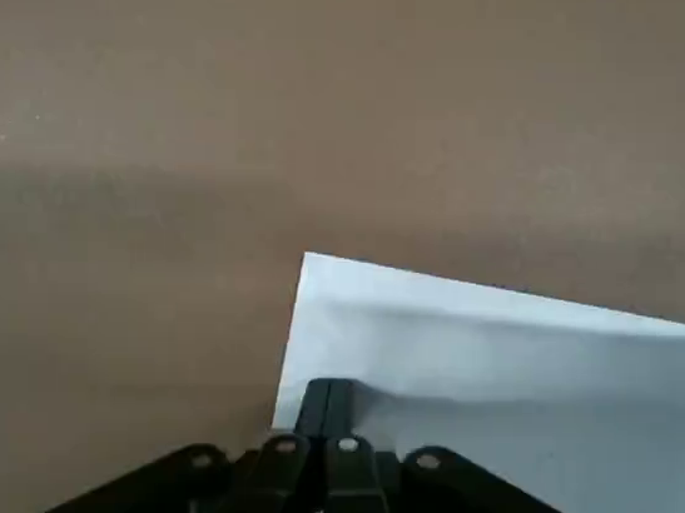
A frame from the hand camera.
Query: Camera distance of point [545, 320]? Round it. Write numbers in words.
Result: Sixteen centimetres
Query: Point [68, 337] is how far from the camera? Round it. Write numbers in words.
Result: Sixteen centimetres
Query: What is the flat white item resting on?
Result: A brown surface
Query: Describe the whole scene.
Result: A white, paper-like sheet lies on a plain brown surface, with one corner and parts of its edges in view. A black gripper reaches in from the bottom of the picture with its fingers together. Soft shadows fall across the sheet and the surface.
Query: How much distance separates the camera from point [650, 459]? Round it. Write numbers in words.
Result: Sixteen centimetres
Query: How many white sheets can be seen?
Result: There is one white sheet.
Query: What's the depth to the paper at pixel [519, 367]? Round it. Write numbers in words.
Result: Sixteen centimetres
